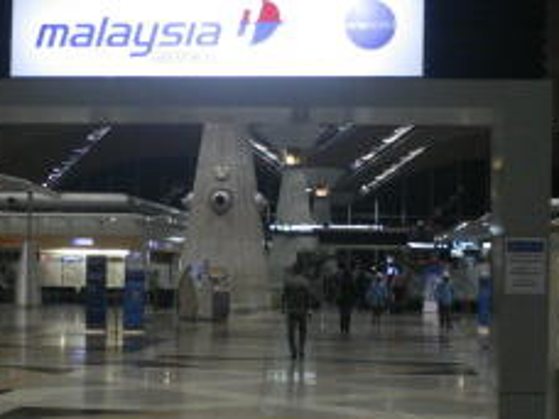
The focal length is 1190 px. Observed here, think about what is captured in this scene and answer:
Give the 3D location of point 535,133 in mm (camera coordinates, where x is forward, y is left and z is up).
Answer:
(7262, -1514, 450)

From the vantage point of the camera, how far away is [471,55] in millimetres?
7366

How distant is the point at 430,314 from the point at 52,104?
1415 inches

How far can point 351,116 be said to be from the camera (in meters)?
7.82

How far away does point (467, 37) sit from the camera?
7.36 m

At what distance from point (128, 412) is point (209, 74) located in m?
7.51

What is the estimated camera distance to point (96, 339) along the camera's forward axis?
1064 inches

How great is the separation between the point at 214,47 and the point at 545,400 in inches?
118

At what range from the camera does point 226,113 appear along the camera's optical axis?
774 centimetres

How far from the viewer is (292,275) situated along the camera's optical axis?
75.4 ft

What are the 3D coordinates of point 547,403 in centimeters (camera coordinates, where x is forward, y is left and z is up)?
(797, -175, -128)

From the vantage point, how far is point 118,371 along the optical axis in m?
19.5

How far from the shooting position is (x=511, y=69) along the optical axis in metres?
7.36

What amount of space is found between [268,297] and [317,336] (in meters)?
13.2

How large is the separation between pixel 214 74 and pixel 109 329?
2492 cm

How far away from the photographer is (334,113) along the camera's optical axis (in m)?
7.68

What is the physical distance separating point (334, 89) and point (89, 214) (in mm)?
41991

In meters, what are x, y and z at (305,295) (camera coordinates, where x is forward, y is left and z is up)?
(22.35, -0.47, -1.61)
